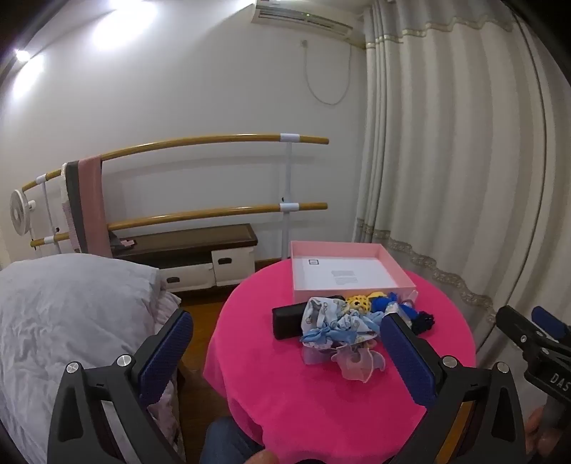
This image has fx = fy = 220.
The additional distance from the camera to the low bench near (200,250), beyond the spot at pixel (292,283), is 1.02 m.
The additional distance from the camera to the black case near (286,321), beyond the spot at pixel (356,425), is 0.16 m.
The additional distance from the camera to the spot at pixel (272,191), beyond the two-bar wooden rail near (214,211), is 0.42 m.
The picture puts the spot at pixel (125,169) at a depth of 1.45 m.
